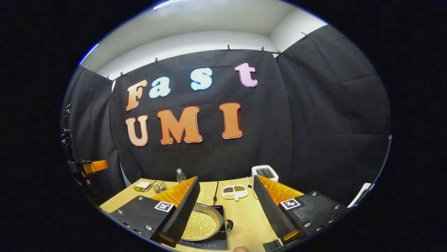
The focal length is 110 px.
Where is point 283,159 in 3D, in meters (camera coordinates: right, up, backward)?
(0.508, -0.301, -0.823)

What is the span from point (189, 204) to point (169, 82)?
3.186 feet

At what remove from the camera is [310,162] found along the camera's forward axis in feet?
2.067

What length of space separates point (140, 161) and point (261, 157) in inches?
41.92

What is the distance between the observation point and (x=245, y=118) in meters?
0.826

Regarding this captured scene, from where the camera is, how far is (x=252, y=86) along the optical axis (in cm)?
83.5

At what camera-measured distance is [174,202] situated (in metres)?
0.078

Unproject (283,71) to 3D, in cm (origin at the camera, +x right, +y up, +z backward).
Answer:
(59.7, 65.0, -86.4)

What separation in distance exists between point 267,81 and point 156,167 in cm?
129.4

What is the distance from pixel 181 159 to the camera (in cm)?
79.9

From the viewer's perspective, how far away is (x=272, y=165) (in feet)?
2.705

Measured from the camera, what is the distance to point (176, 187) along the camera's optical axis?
0.107 m

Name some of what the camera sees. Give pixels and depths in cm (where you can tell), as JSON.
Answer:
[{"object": "toaster", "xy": [264, 172], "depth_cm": 50.9}, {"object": "cooktop", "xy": [220, 241]}]

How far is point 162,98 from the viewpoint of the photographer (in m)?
0.779

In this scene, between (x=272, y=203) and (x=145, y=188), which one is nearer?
(x=272, y=203)

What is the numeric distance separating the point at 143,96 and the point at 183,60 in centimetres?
51.7

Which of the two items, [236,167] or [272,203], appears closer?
[272,203]
